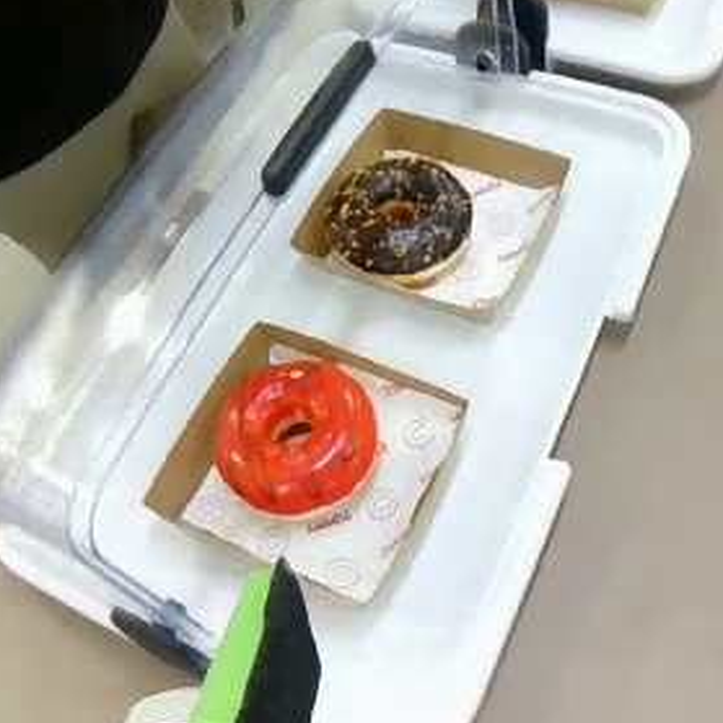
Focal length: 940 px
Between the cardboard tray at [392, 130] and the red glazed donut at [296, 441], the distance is 9.1in.
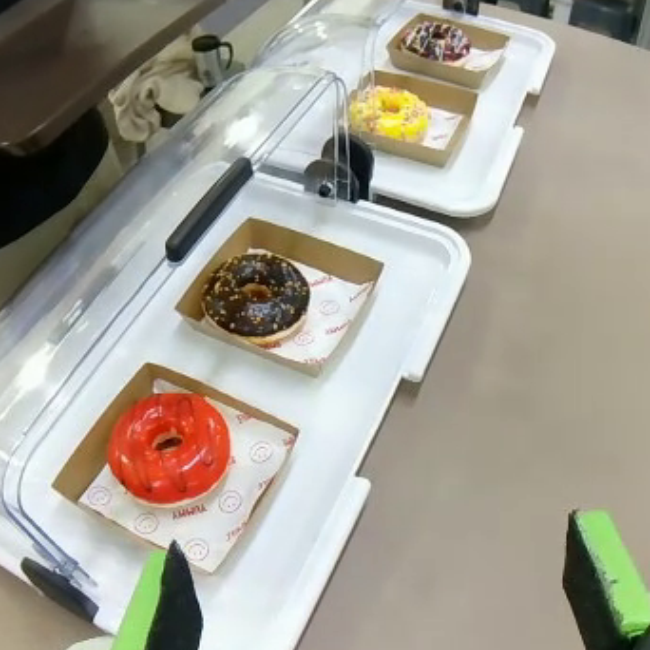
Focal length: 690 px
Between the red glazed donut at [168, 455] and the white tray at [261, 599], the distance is 4.9in.
